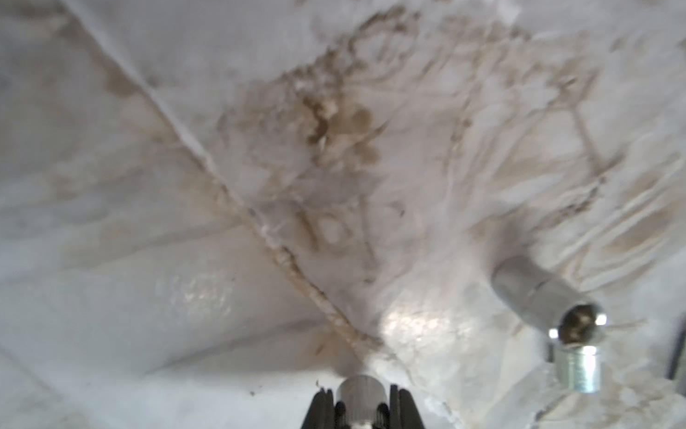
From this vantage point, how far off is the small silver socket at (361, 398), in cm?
About 8.6 centimetres.

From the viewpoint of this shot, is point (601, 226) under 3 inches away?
No

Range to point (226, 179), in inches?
Around 3.6 inches.

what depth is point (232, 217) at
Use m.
Approximately 0.093 metres.

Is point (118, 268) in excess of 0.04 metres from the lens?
Yes

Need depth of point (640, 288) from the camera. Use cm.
About 11.1 centimetres.

